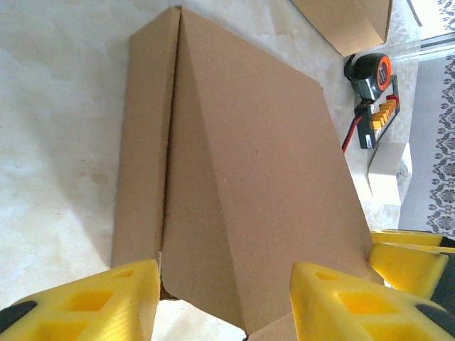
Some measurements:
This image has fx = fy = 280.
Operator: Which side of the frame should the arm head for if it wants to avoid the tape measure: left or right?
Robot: left
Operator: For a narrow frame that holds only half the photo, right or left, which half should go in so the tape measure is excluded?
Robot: left
